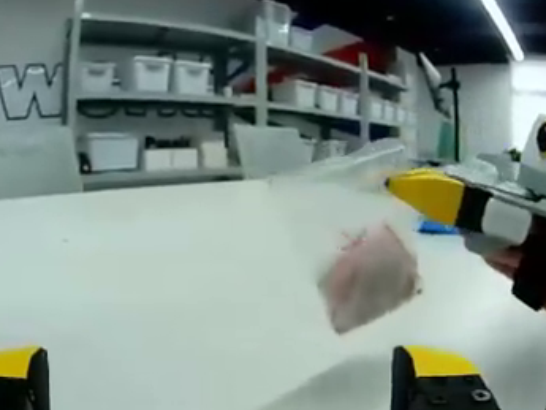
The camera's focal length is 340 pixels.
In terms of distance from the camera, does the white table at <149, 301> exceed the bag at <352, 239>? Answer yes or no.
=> yes
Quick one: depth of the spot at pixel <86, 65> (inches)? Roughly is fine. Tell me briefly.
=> It's about 77 in away.
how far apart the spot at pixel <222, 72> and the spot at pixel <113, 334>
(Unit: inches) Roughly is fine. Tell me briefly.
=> roughly 129 in
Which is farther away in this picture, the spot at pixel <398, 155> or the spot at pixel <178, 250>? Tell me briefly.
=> The spot at pixel <178, 250> is further.
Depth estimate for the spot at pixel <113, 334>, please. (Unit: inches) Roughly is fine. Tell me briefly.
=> Around 10 in.
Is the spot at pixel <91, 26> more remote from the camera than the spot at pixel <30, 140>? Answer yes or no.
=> yes
